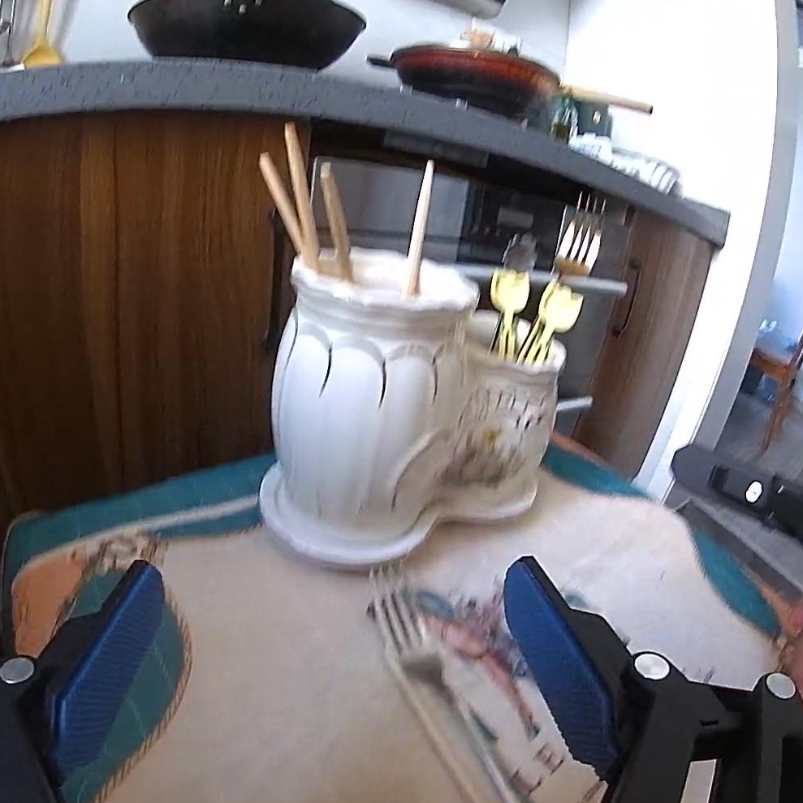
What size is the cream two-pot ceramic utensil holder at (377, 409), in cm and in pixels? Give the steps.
True span ≈ 15.4 cm
Edges: (394, 560), (430, 262)
Span in pixels = sqrt((430 - 394)^2 + (560 - 262)^2) = 300 px
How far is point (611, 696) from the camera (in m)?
0.06
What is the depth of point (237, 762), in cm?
16.5
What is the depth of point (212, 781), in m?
0.16
